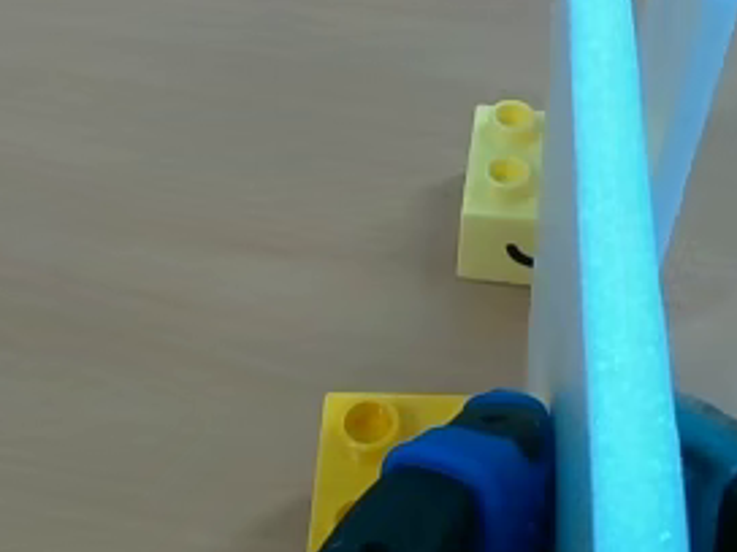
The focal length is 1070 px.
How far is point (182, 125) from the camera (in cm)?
23.3
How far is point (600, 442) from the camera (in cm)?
8.7
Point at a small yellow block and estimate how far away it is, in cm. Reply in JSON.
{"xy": [505, 196], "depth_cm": 20.2}
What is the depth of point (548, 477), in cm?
11.5
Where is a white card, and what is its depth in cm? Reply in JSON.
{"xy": [627, 263], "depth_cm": 9.7}
